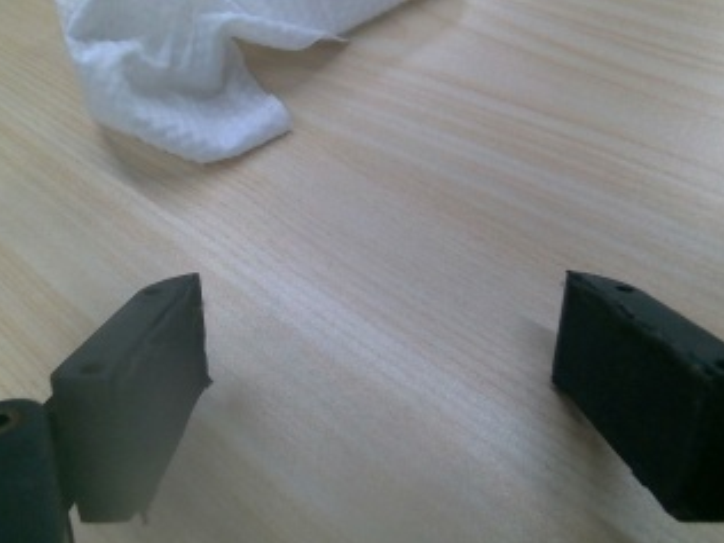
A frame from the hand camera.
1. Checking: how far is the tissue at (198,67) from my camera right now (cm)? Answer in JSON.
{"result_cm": 14.0}
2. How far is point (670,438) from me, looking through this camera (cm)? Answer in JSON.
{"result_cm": 6.7}
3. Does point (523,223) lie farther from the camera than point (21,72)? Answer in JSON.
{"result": false}
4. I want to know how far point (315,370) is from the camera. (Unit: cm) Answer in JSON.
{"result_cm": 11.0}
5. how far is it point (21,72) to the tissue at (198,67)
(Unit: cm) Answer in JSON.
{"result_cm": 8.5}
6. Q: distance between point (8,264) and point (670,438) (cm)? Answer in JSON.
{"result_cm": 15.2}
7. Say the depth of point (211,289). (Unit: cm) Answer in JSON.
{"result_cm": 12.2}
